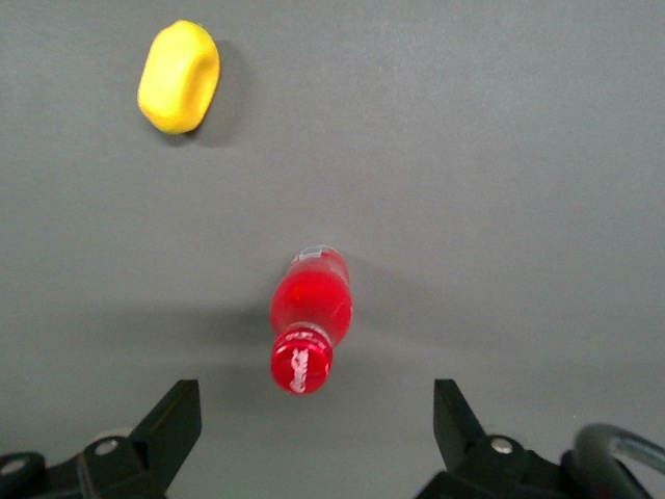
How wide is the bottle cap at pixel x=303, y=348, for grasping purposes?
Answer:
25 millimetres
